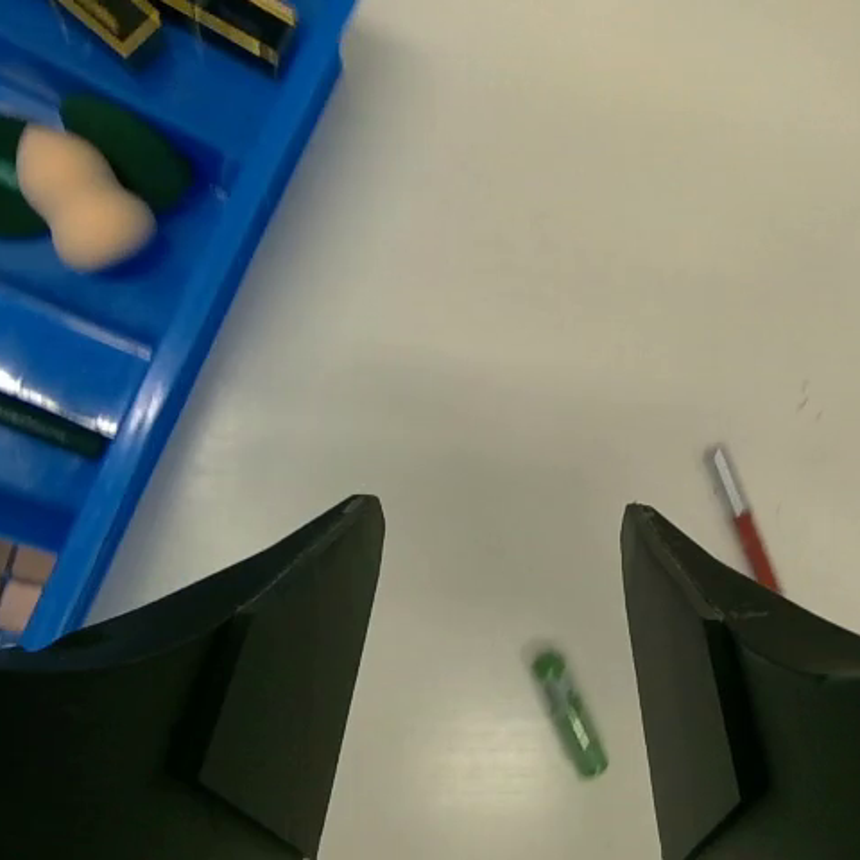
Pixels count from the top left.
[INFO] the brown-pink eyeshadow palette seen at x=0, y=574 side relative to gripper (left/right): left
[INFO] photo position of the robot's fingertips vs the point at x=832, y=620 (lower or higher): higher
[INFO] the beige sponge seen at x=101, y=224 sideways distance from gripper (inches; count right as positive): -6.3
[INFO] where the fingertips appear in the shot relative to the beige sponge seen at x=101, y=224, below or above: below
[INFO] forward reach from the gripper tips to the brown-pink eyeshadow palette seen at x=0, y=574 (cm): 5.5
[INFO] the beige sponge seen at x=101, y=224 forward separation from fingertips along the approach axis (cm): 15.4
